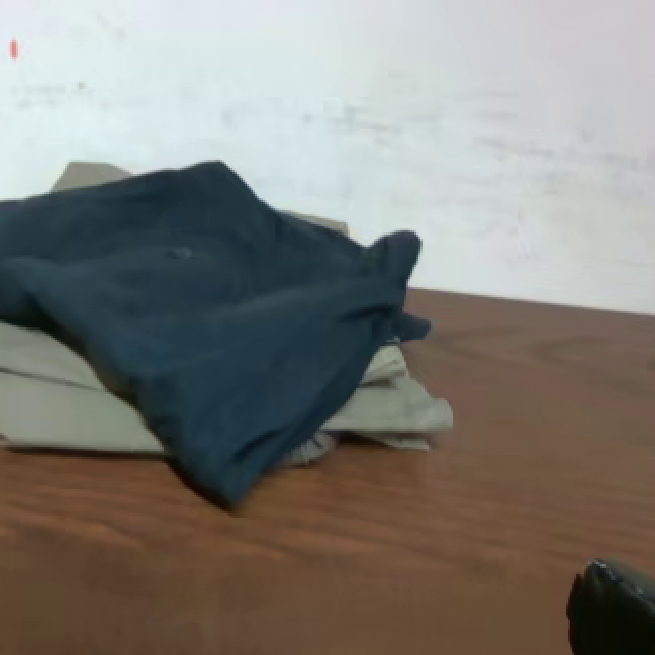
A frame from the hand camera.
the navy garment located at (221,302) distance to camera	39 centimeters
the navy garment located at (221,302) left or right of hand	Left
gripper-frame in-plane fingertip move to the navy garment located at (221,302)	Left by 3 centimeters; down by 6 centimeters
